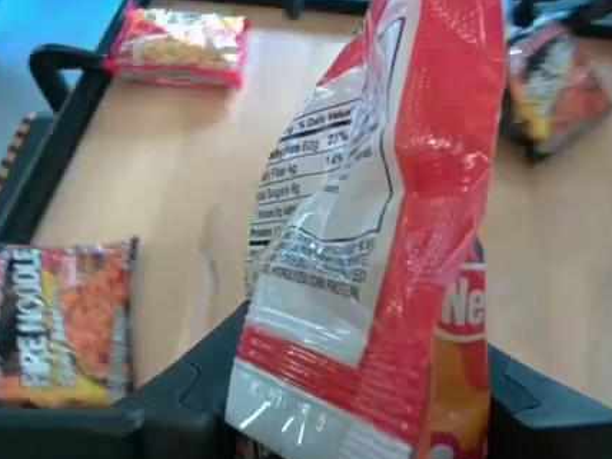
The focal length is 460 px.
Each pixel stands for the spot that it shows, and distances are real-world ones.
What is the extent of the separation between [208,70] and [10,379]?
321mm

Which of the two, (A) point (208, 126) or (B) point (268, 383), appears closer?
(B) point (268, 383)

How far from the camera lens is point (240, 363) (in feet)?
0.22

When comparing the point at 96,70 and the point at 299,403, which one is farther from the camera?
the point at 96,70

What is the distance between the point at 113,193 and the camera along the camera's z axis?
0.41m

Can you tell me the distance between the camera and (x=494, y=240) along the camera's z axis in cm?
40.1

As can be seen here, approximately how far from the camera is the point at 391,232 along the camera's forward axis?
0.06 meters

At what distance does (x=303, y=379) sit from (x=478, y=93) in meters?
0.04

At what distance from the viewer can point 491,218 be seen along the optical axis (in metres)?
0.41

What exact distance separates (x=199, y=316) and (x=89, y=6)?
1991 millimetres

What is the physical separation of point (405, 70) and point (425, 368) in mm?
41

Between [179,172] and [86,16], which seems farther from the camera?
[86,16]

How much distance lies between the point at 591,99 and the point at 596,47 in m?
0.15

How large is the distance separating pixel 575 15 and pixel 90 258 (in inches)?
22.06

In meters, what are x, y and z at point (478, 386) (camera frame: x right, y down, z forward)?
(0.024, 0.022, 0.065)

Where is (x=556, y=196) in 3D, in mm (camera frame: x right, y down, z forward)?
(227, -30, 428)

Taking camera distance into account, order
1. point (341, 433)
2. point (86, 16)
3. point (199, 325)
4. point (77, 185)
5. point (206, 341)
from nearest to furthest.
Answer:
point (341, 433) < point (206, 341) < point (199, 325) < point (77, 185) < point (86, 16)

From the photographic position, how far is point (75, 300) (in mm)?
318

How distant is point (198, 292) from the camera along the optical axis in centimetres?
36.3

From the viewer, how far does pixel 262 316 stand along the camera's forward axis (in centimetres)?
6.9

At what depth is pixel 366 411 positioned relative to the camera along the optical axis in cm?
5.6

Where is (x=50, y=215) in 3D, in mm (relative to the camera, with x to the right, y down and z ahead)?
(-223, -12, 393)

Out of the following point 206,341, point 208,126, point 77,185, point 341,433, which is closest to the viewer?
point 341,433
